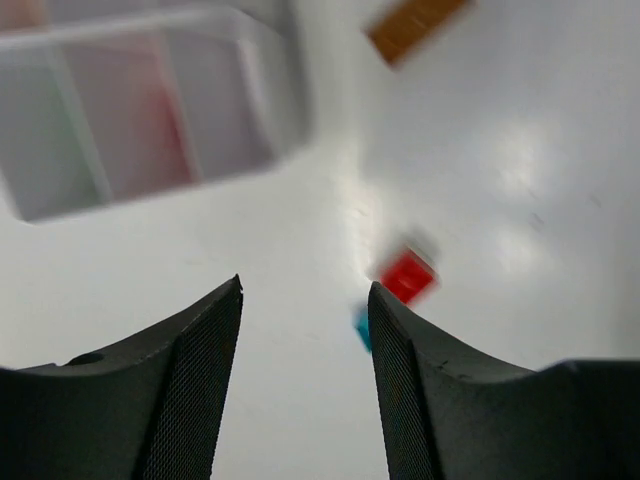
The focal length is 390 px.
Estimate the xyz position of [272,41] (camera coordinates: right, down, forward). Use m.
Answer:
(-0.034, -0.147, 0.285)

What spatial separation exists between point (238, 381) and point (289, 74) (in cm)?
30.1

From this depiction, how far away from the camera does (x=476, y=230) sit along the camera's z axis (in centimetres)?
30.2

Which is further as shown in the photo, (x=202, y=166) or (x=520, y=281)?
(x=520, y=281)

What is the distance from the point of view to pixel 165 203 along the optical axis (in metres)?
0.355

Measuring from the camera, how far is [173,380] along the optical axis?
0.085 meters

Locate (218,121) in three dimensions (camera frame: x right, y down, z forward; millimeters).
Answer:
(-72, -86, 279)

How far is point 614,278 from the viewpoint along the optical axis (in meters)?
0.292

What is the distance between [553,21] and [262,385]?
0.388 metres

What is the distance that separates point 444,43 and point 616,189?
15.8cm

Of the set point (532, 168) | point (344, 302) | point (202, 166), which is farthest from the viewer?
point (344, 302)

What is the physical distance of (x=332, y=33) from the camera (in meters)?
0.278

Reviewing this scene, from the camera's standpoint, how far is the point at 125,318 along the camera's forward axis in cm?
41.2

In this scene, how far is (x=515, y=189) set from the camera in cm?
28.6

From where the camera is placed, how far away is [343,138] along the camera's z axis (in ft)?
0.987

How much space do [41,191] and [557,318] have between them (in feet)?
1.262
